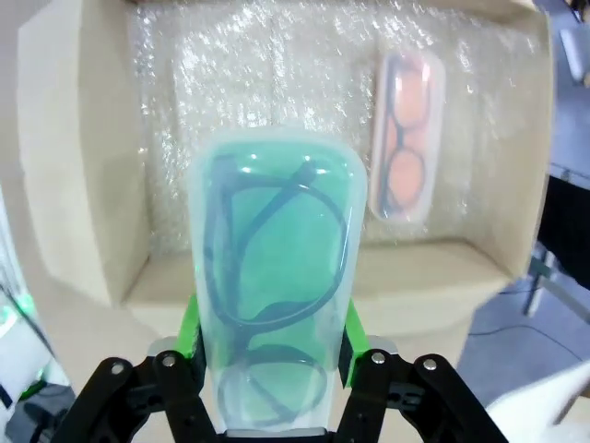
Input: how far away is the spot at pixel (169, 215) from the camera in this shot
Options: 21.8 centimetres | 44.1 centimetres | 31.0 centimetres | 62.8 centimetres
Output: 31.0 centimetres
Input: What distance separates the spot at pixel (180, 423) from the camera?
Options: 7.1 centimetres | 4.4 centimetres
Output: 7.1 centimetres
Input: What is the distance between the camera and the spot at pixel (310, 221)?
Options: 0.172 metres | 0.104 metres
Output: 0.104 metres
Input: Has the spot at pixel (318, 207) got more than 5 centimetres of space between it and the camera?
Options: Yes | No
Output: Yes
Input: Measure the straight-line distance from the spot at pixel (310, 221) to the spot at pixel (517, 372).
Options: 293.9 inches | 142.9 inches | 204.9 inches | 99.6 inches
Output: 99.6 inches
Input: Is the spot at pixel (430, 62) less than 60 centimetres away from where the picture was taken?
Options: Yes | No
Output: Yes
